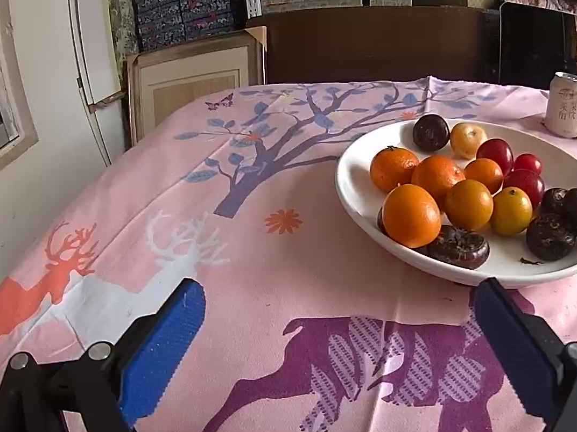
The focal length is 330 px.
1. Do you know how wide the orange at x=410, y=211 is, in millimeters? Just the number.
36
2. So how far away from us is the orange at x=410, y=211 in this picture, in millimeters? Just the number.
197
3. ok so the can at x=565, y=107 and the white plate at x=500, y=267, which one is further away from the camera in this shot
can
